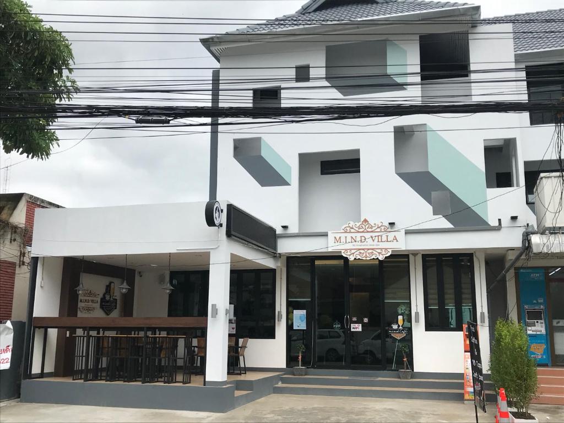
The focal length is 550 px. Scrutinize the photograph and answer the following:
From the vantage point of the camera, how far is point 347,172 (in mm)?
15961

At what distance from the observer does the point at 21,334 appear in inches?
493

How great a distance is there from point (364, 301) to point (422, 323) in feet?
5.41

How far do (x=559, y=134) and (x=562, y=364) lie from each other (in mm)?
7650

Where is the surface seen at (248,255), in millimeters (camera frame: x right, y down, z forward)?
(-798, 1049, 13211)

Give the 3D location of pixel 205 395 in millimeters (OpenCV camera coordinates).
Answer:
(-1555, 3718, 11164)

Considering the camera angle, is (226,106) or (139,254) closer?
(139,254)

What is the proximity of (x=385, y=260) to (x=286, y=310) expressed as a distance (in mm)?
3070

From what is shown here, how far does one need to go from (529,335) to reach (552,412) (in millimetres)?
3820

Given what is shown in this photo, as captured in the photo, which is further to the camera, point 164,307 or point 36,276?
point 164,307

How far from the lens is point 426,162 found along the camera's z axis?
1517 cm

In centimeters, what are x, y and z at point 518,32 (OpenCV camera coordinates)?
(636, -482, 1486)

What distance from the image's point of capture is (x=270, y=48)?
1612cm

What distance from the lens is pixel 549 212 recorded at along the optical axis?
39.8 ft

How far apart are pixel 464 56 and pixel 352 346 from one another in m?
8.93

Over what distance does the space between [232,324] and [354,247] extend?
4.21 meters

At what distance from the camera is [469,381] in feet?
39.9

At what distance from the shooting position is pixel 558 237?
11.9m

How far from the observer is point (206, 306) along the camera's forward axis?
16656 millimetres

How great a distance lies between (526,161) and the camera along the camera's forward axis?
48.5 feet
